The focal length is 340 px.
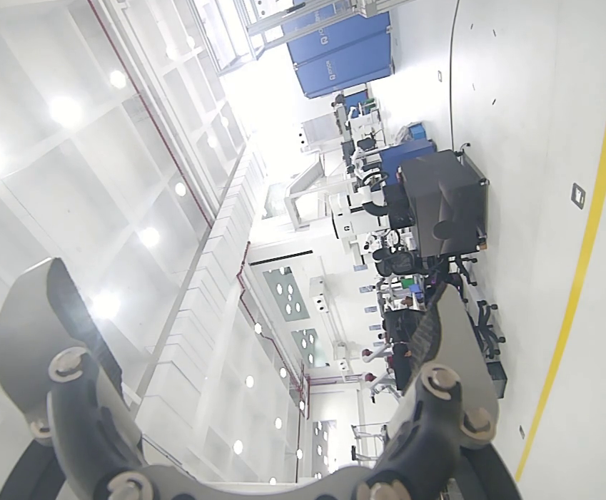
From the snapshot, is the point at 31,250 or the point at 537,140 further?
the point at 31,250

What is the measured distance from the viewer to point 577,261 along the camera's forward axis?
5.895 ft

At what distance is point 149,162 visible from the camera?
18.764 ft

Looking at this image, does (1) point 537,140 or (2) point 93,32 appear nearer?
(1) point 537,140

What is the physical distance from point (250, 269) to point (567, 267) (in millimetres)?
5404

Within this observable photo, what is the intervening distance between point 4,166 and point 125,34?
344.3cm

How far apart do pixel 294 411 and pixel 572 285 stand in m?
6.809

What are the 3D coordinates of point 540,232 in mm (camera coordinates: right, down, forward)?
(1420, -101, 2171)

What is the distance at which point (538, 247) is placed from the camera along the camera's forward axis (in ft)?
7.361

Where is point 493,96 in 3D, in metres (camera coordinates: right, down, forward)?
(1.265, -1.019, 2.421)

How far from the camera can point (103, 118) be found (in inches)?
191.73

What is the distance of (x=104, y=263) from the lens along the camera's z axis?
14.472 ft

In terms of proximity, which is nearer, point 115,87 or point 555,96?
point 555,96

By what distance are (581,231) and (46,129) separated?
5.173 metres

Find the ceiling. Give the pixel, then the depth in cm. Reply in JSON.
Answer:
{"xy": [38, 31], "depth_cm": 410.5}

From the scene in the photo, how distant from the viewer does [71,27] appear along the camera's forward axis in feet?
15.307

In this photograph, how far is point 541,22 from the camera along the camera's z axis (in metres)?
1.627

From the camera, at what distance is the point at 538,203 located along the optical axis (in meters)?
2.124
